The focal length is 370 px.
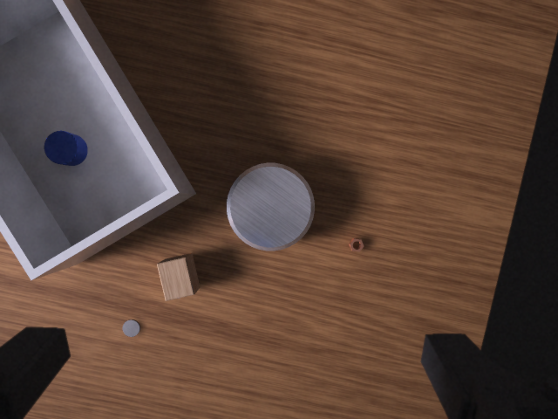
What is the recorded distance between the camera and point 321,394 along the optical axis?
39.8cm

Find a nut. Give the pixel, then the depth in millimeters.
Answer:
[360, 244], 390 millimeters

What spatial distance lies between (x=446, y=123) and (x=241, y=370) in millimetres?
339

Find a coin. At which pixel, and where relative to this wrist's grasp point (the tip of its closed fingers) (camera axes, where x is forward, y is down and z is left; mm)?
[131, 327], offset (278, 83, 144)

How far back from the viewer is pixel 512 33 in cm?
39.1

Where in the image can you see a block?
(178, 277)

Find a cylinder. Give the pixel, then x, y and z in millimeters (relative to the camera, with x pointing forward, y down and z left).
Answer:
[65,148], at (360, -58, 206)

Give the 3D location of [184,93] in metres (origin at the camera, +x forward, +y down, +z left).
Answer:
(0.385, -0.119, 0.097)

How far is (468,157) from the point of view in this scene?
0.394 m

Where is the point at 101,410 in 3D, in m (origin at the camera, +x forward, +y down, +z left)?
(0.393, 0.211, 0.187)

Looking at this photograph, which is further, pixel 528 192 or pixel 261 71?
pixel 528 192

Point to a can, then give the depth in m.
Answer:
[270, 207], 0.355 m

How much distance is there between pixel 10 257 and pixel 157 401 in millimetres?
213

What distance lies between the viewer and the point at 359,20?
1.269ft

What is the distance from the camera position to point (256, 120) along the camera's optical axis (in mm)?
387

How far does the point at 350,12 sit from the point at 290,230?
0.235 metres

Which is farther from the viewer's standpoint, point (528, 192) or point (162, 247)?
point (528, 192)

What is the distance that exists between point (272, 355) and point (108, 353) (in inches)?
6.76

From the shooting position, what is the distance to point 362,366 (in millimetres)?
398

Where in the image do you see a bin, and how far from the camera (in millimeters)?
[83,108], 380 millimeters

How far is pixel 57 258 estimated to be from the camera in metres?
0.313

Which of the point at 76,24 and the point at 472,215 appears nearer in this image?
the point at 76,24

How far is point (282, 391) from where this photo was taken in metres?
0.397
